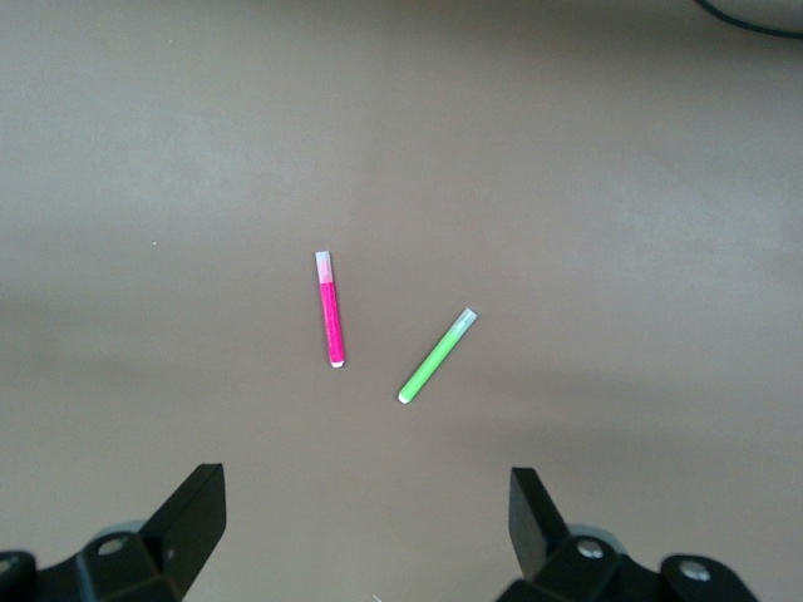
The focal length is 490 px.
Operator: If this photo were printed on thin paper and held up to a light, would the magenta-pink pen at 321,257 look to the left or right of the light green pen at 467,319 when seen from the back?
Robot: right
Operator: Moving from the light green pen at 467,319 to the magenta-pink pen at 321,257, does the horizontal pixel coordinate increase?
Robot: no
